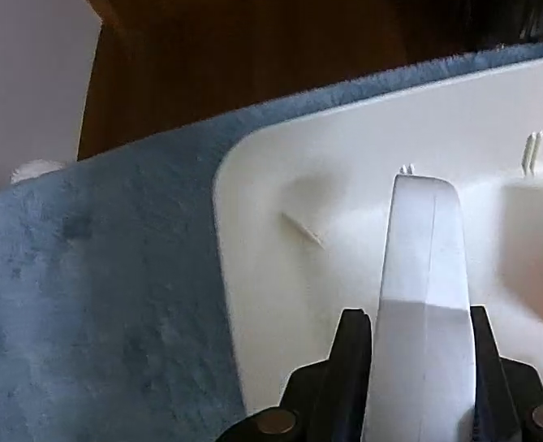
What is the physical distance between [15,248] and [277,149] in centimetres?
23.0

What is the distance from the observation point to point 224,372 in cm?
23.9

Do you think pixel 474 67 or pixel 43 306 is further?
pixel 43 306

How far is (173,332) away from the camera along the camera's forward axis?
254 millimetres

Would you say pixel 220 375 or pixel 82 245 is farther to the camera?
pixel 82 245

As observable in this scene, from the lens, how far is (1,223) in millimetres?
325

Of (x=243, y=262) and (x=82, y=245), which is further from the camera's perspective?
(x=82, y=245)

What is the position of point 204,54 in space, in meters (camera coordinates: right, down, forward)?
(-0.183, -0.405, 1.199)

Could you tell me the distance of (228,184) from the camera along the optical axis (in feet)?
0.56

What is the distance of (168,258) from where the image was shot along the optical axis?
0.27 m

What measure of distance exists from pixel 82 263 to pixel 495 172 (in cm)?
23.7

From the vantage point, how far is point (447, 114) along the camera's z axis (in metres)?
0.17

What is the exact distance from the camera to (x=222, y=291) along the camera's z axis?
0.25 m

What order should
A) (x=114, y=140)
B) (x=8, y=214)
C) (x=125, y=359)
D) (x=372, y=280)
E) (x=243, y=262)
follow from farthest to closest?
(x=114, y=140)
(x=8, y=214)
(x=125, y=359)
(x=372, y=280)
(x=243, y=262)

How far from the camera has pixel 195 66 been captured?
1.19 metres

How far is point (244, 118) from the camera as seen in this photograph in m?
0.28

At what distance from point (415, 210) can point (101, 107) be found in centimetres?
122.0

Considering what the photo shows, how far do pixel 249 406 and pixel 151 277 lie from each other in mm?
140

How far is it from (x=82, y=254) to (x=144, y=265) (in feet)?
0.16

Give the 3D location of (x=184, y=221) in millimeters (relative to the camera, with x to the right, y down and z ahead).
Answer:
(-48, 1, 272)

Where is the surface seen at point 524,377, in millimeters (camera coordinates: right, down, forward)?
(46, 30, 82)

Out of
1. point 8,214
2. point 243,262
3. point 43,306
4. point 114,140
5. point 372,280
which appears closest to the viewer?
point 243,262

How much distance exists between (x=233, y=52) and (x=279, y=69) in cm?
14.4
